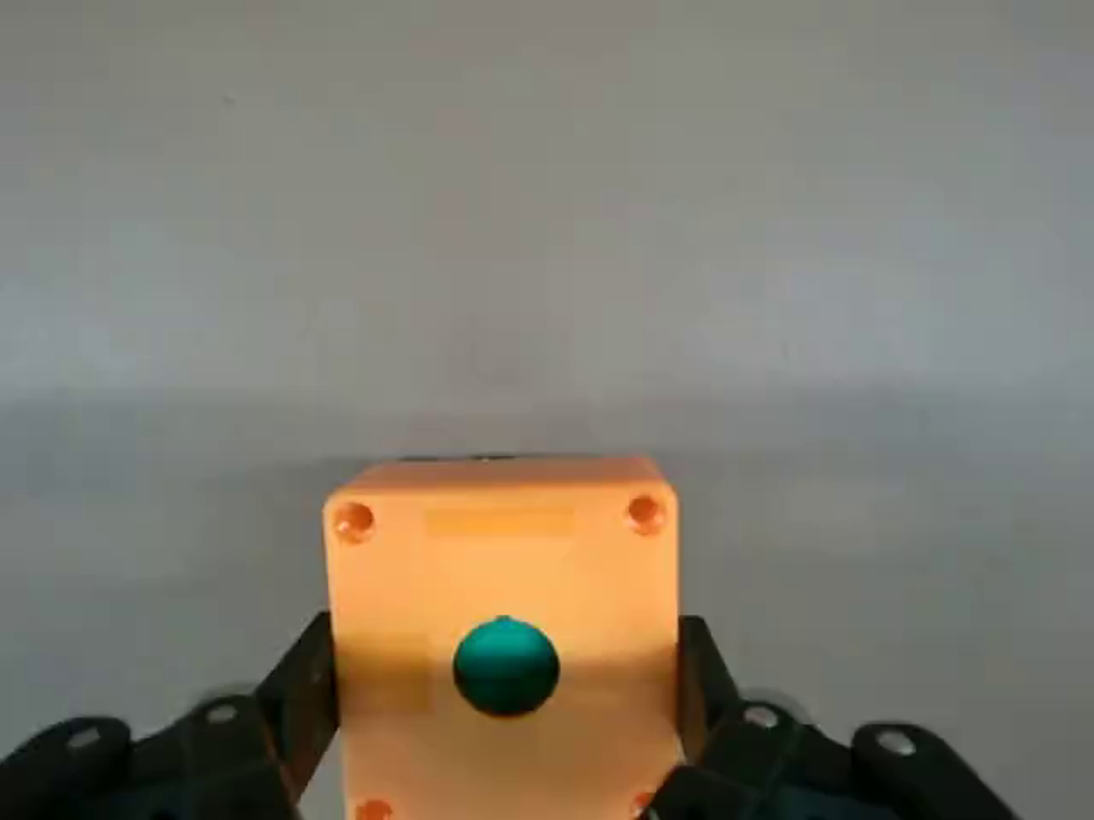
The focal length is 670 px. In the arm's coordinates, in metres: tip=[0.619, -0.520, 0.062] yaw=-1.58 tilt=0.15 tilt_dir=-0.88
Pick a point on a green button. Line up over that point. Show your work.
Green button: at (505, 665)
Where the gripper would land: (514, 634)
Error right in the picture ≈ -0.003 m
Error up in the picture ≈ -0.001 m
Picture right, in the arm's axes = (cos(yaw), sin(yaw)) = (cos(-1.58), sin(-1.58)) = (-0.009, -1.000)
Picture up, in the arm's axes = (-sin(yaw), cos(yaw)) = (1.000, -0.009)
Move = error right × picture right + error up × picture up = -0.003 × (-0.009, -1.000) + (-0.001) × (1.000, -0.009) = (-0.001, 0.003) m
Goal = tip + move = (0.619, -0.520) + (-0.001, 0.003) = (0.618, -0.517) m
Length of the move = √((-0.001)² + 0.003²) = 0.003 m
Lined up before moving (within 0.02 m)? 0.003 < 0.02, so yes
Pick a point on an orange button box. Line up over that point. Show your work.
Orange button box: at (501, 562)
Where the gripper would land: (514, 634)
Error right in the picture ≈ -0.003 m
Error up in the picture ≈ 0.021 m
Picture right, in the arm's axes = (cos(yaw), sin(yaw)) = (cos(-1.58), sin(-1.58)) = (-0.009, -1.000)
Picture up, in the arm's axes = (-sin(yaw), cos(yaw)) = (1.000, -0.009)
Move = error right × picture right + error up × picture up = -0.003 × (-0.009, -1.000) + 0.021 × (1.000, -0.009) = (0.021, 0.003) m
Goal = tip + move = (0.619, -0.520) + (0.021, 0.003) = (0.640, -0.517) m
Length of the move = √(0.021² + 0.003²) = 0.021 m
Lined up before moving (within 0.02 m)? 0.021 ≥ 0.02, so no
